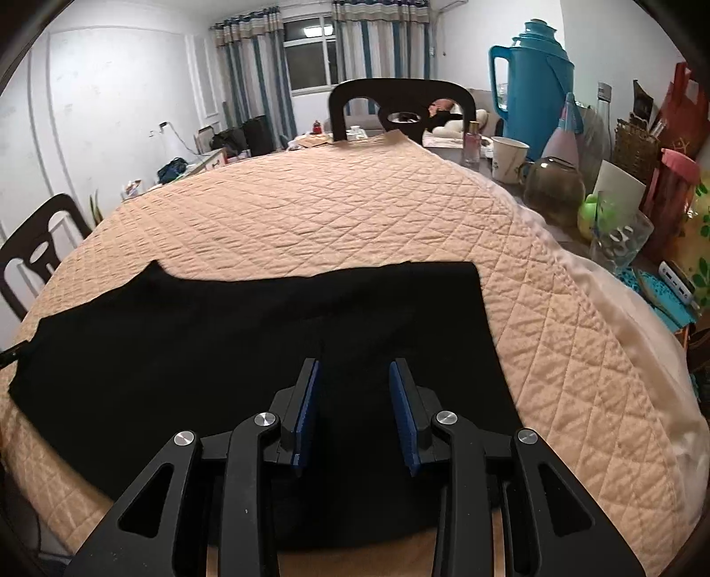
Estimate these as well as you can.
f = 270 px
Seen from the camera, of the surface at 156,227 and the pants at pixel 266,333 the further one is the surface at 156,227.
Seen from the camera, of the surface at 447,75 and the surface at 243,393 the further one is the surface at 447,75.
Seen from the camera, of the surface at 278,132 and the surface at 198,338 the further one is the surface at 278,132.
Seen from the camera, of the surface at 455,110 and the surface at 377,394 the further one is the surface at 455,110.
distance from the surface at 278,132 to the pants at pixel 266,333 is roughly 441.0cm
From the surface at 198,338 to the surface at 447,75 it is 437.4cm.
